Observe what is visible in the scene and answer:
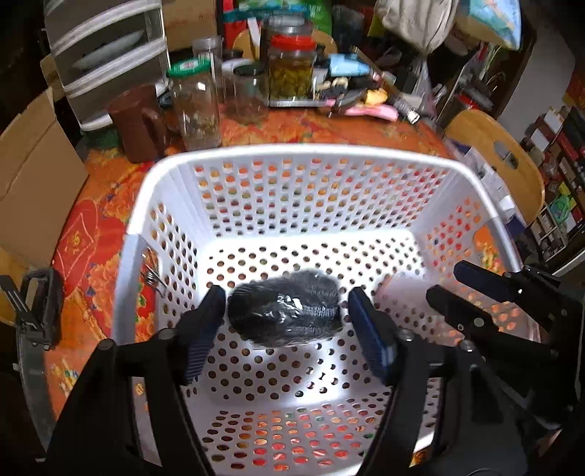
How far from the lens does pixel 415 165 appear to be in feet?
0.556

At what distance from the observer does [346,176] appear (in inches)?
6.95

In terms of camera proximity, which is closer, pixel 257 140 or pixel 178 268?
pixel 178 268

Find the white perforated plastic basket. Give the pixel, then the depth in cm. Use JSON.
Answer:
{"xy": [293, 154], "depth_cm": 15.7}

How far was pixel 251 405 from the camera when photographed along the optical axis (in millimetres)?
163

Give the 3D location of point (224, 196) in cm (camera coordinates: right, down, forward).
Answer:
(-5.2, -2.8, 18.1)

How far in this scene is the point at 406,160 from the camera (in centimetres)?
16.5

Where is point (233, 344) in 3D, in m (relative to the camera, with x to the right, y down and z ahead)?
(-0.052, 0.112, 0.196)

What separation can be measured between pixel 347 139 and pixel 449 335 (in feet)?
1.123

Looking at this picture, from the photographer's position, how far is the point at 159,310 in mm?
135

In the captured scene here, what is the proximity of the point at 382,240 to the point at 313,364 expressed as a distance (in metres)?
0.162

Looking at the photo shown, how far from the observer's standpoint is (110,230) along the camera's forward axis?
24.7 cm

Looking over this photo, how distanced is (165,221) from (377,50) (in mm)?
1011

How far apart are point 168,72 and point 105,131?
21.3 centimetres

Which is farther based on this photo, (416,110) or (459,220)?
(416,110)

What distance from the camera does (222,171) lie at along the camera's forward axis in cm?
16.0

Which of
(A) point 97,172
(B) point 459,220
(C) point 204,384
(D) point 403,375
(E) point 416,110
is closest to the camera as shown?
(D) point 403,375

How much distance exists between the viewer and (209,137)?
30.9cm
